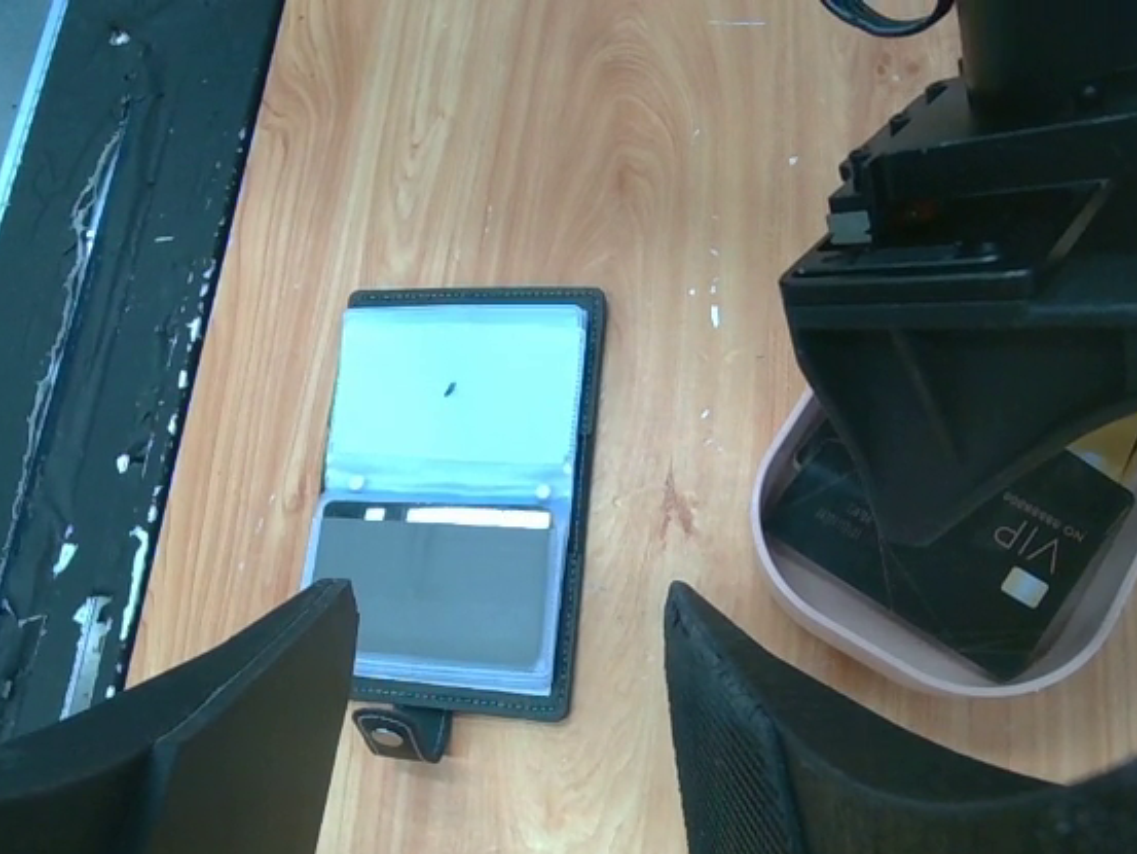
Query: quick one: does the card holder at (x=455, y=478) move right or left to get to the black card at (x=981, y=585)?
(A) right
(B) left
Result: A
Query: Is the 22 cm opening of the gripper too small for the card holder at (x=455, y=478)?
(A) Yes
(B) No
Result: B
